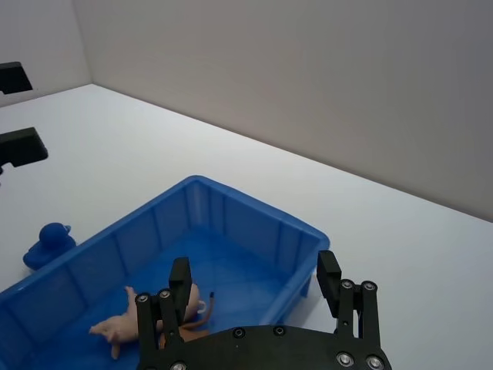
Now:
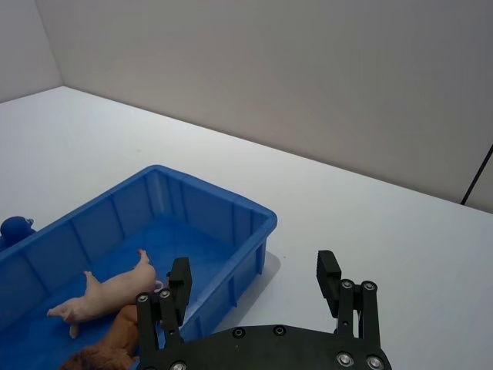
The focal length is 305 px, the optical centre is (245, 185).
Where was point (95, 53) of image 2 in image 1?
[128, 53]
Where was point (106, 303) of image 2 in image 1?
hidden
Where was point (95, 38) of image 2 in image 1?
[129, 39]
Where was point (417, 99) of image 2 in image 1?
[475, 117]
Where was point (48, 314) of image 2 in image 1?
[91, 331]
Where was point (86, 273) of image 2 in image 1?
[128, 288]
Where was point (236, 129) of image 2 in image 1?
[271, 137]
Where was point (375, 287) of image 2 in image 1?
on the gripper
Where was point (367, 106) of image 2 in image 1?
[416, 122]
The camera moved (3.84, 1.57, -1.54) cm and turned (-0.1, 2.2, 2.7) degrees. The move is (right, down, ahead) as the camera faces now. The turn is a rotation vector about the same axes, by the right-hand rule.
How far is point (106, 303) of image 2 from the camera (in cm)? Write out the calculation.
Same point in image 1: hidden, so can't triangulate
Depth ~ 26.7 cm
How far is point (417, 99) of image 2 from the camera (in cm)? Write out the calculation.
Same point in image 1: (475, 117)
Lens distortion: small
With the camera's turn undone = (475, 117) rotated by (0.1, -2.2, -2.7) degrees = (454, 108)
Shift in x = 454 - 417 = 37 px
Pixels from centre = 454 - 245 = 209 px
Depth = (focal length * move right - pixels from centre * move ahead) / shift = (305 * 3.84 - 209 * (-1.54)) / 37 = (1171.2 - (-321.86)) / 37 = 1493.06 / 37 = 40.4 cm
